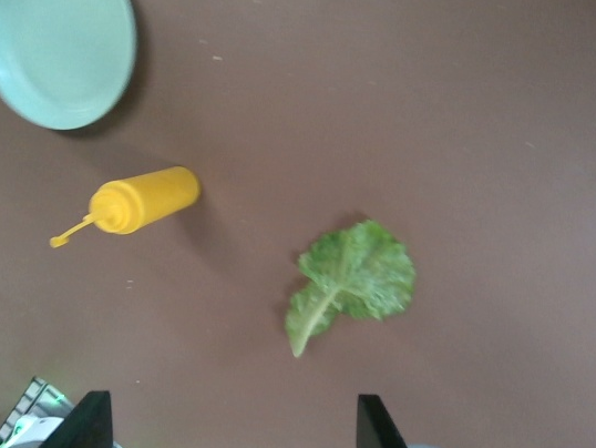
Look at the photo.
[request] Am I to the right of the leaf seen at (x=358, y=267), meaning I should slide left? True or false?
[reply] False
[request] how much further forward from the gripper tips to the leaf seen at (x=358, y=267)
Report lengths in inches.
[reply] About 11.6 inches
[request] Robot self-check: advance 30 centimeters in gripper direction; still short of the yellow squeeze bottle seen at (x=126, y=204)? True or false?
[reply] False
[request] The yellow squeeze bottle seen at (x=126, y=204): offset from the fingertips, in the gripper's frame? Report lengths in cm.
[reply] 10.5 centimeters to the left; 7.3 centimeters up; 20.9 centimeters forward
